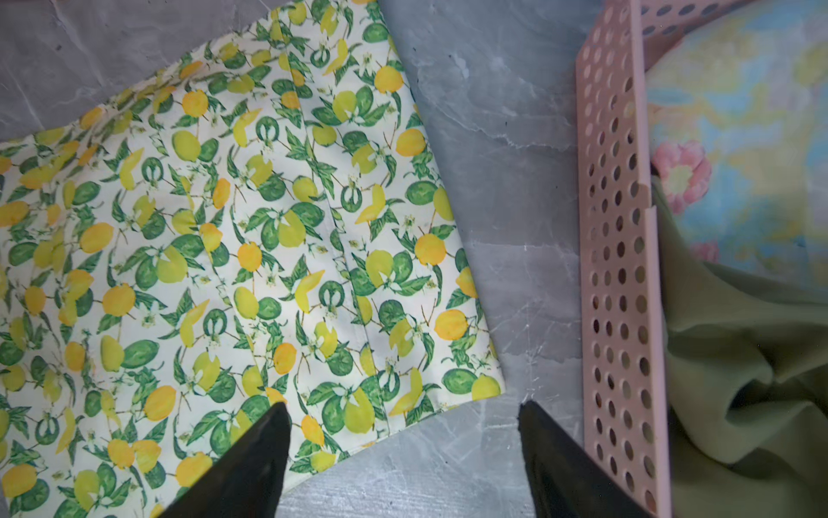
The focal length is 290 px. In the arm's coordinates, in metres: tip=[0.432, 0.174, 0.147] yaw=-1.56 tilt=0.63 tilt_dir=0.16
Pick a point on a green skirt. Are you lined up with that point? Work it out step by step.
Green skirt: pixel (738, 358)
Going straight down, the gripper lands at: (418, 351)
Offset right in the picture ~ 0.150 m
Offset up in the picture ~ 0.009 m, after correcting for the viewing angle (in raw pixels, the point is below the landing spot)
Picture right, in the arm's axes = (cos(yaw), sin(yaw)) = (cos(-1.56), sin(-1.56)) = (0.011, -1.000)
Picture up, in the arm's axes = (-sin(yaw), cos(yaw)) = (1.000, 0.011)
Move = offset right * picture right + offset up * picture up = 0.150 * (0.011, -1.000) + 0.009 * (1.000, 0.011) = (0.011, -0.150) m
New position = tip + move = (0.432, 0.174) + (0.011, -0.150) = (0.443, 0.024) m
Distance to move = sqrt(0.011**2 + (-0.150)**2) = 0.150 m
Lined up (within 0.02 m)? 0.150 >= 0.02, so no
